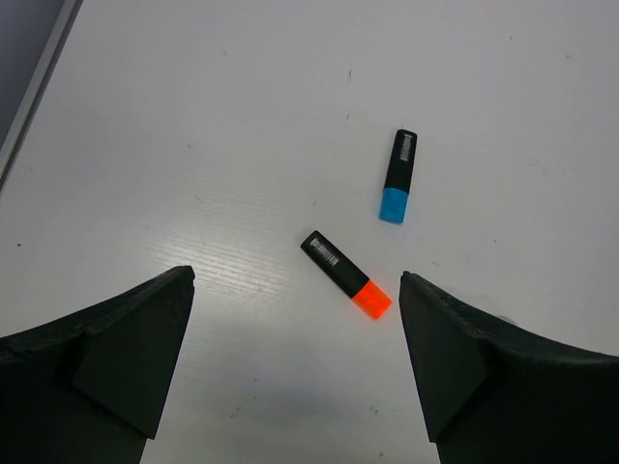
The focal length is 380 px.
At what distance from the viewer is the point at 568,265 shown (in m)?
0.43

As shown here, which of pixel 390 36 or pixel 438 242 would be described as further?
pixel 390 36

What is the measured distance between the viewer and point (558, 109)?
1.529 ft

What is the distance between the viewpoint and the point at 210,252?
0.37m

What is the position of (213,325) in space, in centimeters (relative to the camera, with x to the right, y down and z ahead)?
(-9.0, 8.4, 35.5)

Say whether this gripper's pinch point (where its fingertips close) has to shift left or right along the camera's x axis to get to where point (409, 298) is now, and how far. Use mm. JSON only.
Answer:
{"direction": "right", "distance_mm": 41}

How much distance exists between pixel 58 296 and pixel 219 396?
0.563 ft

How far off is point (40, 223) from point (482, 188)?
1.491 ft

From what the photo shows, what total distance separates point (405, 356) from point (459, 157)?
0.23 m

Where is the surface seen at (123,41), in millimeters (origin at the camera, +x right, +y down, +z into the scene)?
(-196, -205, 396)

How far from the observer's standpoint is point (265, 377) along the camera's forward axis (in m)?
0.35

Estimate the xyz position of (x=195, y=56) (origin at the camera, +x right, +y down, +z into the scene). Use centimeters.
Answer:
(-12.2, -19.2, 40.4)

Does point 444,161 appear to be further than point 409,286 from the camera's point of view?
Yes

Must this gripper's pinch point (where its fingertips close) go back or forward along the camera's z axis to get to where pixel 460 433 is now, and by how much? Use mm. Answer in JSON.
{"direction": "back", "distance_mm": 61}

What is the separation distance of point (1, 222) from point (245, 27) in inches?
12.36

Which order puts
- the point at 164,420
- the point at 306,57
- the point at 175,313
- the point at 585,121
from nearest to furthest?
the point at 175,313, the point at 164,420, the point at 306,57, the point at 585,121

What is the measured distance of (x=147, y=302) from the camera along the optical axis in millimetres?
109

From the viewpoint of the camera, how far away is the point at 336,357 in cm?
36.7

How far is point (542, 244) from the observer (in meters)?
0.43

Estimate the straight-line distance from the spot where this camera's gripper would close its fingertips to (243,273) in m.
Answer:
0.23

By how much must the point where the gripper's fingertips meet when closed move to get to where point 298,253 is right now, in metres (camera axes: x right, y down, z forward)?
(-0.005, 0.002, 0.231)

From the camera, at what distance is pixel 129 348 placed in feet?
0.32

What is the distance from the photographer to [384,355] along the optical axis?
375 mm

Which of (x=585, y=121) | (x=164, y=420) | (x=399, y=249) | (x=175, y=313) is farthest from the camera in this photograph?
(x=585, y=121)

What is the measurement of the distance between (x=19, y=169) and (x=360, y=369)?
377 mm

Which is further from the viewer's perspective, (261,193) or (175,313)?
(261,193)

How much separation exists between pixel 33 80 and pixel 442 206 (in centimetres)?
45.1
